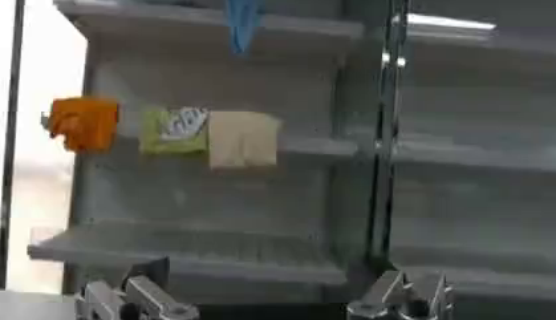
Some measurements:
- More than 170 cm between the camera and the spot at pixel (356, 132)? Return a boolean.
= false
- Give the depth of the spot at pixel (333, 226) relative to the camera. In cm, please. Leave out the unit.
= 154
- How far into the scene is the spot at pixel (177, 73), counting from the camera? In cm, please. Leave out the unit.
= 160
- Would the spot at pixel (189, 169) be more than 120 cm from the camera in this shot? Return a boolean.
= true
